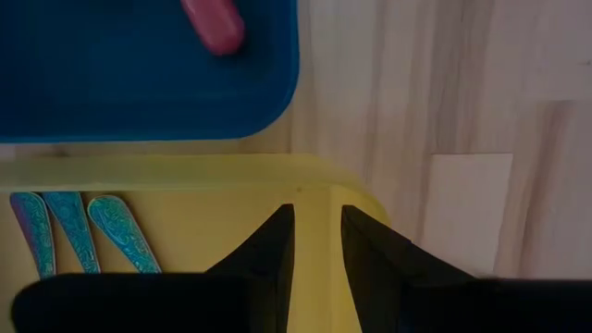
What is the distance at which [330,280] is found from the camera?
0.165 meters

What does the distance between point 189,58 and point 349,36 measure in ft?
0.237

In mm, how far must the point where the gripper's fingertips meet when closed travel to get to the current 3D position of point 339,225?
49

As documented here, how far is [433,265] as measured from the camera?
6.5 cm

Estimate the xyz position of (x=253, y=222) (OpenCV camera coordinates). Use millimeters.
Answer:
(-23, 28, 156)

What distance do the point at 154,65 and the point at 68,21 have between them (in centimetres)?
3.9

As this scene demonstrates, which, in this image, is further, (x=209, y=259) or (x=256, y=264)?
(x=209, y=259)

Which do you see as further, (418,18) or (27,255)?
(27,255)

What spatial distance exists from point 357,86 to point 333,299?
0.115m

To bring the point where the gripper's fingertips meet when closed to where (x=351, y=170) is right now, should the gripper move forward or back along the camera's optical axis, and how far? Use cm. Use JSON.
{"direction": "forward", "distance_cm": 3.9}

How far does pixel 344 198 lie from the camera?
0.152 metres

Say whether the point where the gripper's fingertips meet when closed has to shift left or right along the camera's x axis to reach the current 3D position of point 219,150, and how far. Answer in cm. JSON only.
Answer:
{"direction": "left", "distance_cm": 4.8}

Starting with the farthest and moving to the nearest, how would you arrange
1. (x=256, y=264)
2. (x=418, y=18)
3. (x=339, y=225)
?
(x=339, y=225)
(x=418, y=18)
(x=256, y=264)

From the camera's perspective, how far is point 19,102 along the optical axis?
138 millimetres

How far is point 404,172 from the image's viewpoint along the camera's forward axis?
0.149 m

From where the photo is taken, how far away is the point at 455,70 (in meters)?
0.137

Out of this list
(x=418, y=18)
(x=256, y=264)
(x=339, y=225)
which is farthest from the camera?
(x=339, y=225)

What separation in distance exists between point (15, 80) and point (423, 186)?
0.199m

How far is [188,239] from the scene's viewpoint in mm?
158

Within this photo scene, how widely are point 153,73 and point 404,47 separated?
114 millimetres

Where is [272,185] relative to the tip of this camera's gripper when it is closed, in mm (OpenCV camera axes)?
(-23, -11, 41)

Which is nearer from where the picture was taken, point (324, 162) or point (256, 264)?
point (256, 264)

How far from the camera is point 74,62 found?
0.436ft

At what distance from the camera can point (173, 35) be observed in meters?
0.131

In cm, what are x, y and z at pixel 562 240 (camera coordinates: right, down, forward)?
(14.4, 3.9, 16.1)

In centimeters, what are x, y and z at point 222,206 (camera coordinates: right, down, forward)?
(-3.9, 1.9, 15.3)

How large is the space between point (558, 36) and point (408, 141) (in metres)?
0.080
